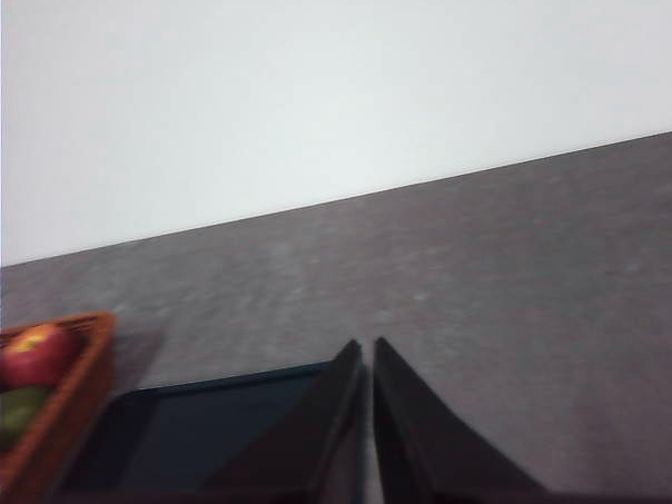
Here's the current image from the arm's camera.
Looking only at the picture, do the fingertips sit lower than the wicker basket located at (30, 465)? no
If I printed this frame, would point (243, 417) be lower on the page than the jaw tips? yes
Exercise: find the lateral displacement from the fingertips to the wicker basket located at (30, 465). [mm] left 275 mm
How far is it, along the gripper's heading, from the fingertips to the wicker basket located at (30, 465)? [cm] 21 cm
